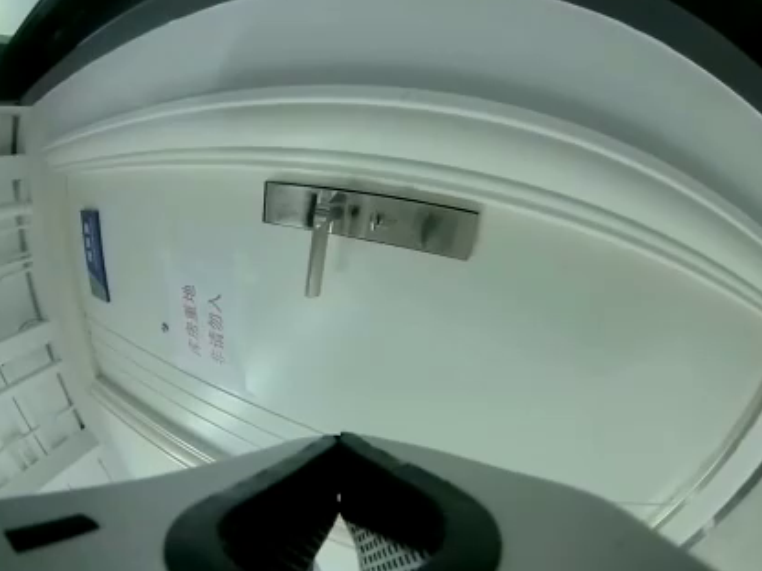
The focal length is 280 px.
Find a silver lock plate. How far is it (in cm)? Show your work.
Position in the image: (374, 218)
Opposite edges: (365, 240), (374, 193)
Apparent span = √((374 − 365)² + (240 − 193)²) = 48 px
Actual span ≈ 7.3 cm
Distance = focal length × actual span / apparent span = 280 × 7.3 / 48 = 42.6 cm
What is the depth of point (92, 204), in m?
0.645
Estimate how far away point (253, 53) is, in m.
0.345
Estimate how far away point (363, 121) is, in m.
0.331
